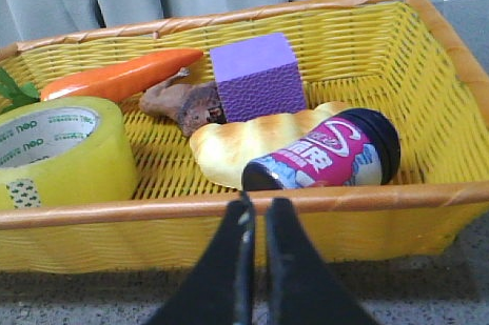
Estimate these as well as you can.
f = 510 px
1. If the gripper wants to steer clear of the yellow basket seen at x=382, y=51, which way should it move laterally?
Left.
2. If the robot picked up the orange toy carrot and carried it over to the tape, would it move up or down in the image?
Down.
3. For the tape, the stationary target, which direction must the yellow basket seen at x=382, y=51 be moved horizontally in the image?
Left.
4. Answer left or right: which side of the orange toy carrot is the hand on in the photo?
Right.
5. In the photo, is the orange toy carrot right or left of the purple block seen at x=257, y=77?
Left.
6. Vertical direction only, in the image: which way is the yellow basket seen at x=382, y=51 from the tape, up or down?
Up.
